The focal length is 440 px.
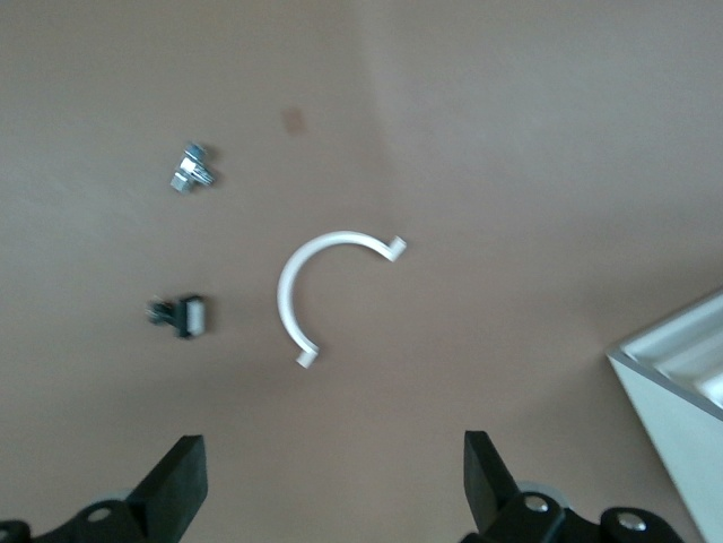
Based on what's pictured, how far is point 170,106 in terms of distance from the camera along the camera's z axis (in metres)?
0.511

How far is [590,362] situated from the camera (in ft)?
1.864

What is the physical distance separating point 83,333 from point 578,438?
0.664 m

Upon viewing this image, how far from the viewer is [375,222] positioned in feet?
1.758

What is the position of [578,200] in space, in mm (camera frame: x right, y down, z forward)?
(263, -93, 535)

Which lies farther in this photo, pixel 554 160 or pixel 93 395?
pixel 93 395

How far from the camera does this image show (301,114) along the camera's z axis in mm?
514

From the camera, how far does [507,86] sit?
1.680ft

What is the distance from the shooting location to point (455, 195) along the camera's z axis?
1.745 ft

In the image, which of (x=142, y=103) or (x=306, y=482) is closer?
(x=142, y=103)

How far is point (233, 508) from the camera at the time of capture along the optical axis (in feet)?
1.949

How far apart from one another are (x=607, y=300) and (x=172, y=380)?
0.569 metres

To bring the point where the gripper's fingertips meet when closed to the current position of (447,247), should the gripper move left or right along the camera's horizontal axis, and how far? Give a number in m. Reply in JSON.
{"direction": "right", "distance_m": 0.113}

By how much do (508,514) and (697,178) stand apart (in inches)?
23.46

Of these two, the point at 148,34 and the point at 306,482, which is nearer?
the point at 148,34

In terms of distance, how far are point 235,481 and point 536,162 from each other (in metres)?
0.567

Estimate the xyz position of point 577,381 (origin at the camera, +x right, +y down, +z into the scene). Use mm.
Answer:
(280, 138, 572)

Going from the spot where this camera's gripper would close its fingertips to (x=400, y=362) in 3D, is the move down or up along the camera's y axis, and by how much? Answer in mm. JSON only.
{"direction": "down", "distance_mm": 49}

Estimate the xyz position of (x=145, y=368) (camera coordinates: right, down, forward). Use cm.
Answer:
(-28.4, 11.8, 56.2)

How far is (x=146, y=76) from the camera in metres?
0.505

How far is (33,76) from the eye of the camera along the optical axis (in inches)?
19.85

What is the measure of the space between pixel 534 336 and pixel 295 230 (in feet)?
1.091

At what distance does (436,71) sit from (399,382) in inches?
15.09

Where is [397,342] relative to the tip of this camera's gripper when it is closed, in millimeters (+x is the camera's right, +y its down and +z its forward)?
(51, 22, 396)

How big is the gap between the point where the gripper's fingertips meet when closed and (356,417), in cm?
43.0
